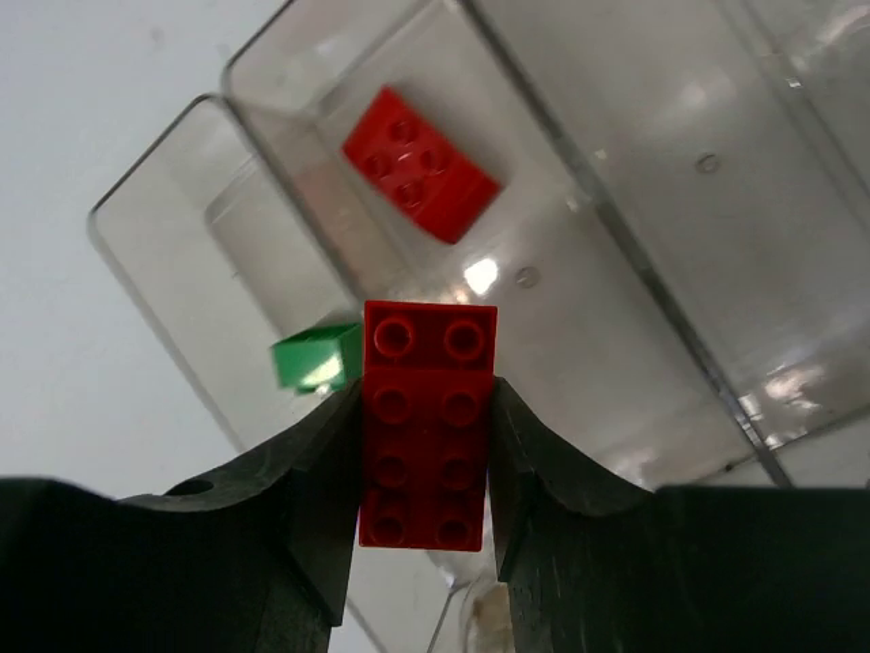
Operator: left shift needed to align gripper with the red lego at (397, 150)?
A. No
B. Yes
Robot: B. Yes
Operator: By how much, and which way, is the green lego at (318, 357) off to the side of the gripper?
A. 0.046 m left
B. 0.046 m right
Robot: A. 0.046 m left
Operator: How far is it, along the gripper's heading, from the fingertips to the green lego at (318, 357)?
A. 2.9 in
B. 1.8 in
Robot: B. 1.8 in
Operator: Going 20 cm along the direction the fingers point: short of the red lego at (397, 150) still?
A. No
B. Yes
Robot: A. No
